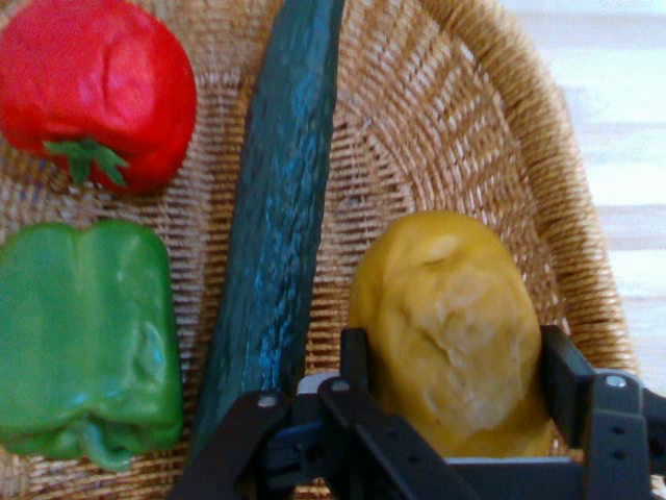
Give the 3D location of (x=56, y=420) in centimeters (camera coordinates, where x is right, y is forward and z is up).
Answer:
(-8.5, 19.6, -5.3)

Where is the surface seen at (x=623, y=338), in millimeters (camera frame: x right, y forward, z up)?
(99, 217, -30)

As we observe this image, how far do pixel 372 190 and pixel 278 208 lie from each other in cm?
7.8

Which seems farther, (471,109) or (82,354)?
(471,109)

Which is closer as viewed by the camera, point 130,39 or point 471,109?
point 130,39

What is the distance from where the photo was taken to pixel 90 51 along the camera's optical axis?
237mm

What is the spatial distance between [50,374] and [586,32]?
12.85 inches

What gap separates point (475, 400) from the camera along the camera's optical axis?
158mm

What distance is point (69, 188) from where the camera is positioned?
11.32 inches

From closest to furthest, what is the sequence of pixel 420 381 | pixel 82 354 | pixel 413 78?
pixel 420 381 < pixel 82 354 < pixel 413 78

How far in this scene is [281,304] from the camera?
0.229 meters

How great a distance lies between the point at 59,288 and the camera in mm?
210

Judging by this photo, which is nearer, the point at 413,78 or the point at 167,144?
the point at 167,144

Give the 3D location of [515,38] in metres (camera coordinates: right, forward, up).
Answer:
(0.073, 0.255, 0.085)

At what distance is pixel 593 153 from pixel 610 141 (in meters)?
0.013

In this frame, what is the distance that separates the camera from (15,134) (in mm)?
244

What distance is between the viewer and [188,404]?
26.2 centimetres

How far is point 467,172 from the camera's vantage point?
29.0 cm

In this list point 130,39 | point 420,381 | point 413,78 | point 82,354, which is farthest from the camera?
point 413,78

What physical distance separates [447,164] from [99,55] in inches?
6.21

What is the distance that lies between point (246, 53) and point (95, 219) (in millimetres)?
111

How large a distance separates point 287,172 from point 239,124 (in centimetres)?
8.0

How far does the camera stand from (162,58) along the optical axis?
0.827 ft
